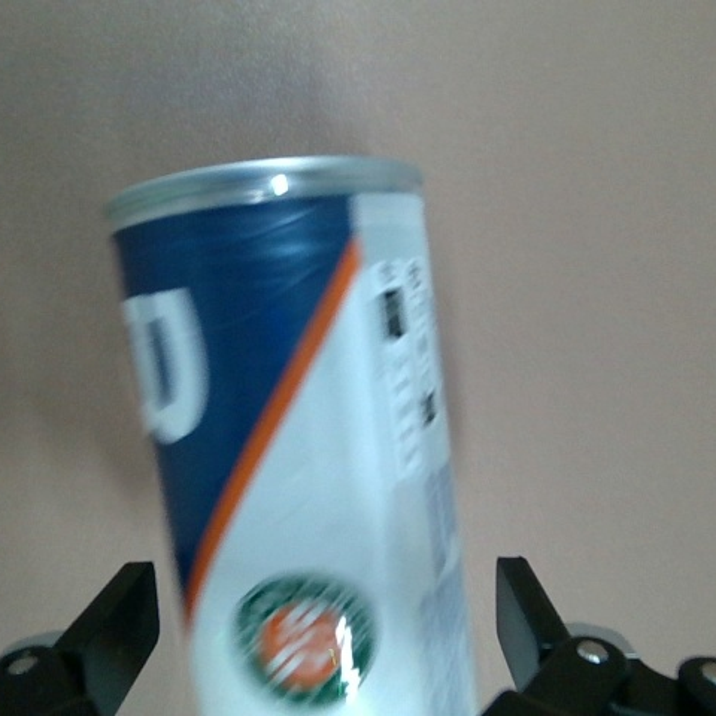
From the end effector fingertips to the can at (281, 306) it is 88 millimeters.
